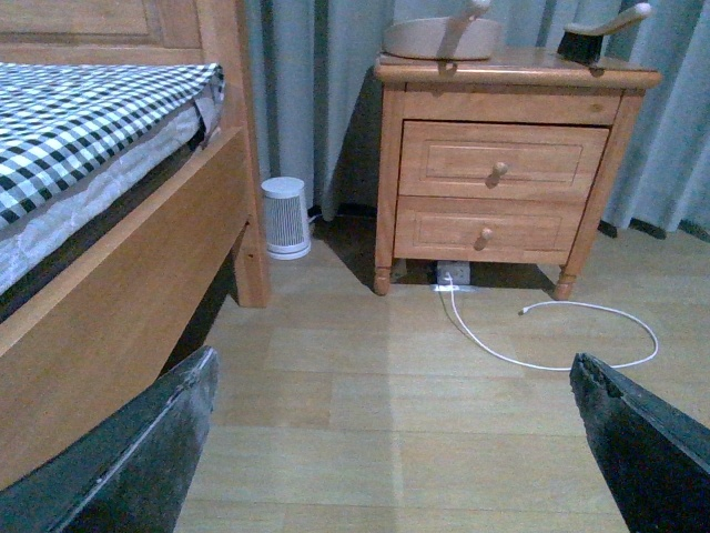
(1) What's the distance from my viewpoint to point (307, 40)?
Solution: 106.5 centimeters
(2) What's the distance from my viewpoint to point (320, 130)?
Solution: 118.3 centimeters
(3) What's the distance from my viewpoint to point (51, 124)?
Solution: 37.2 centimeters
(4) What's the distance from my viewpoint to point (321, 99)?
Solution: 113.4 centimeters
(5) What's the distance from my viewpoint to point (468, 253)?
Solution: 95.6 centimeters
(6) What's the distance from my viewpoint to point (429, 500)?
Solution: 62.2 centimeters
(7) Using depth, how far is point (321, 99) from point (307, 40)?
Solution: 13.8 centimeters
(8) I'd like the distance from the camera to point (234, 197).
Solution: 70.6 centimeters
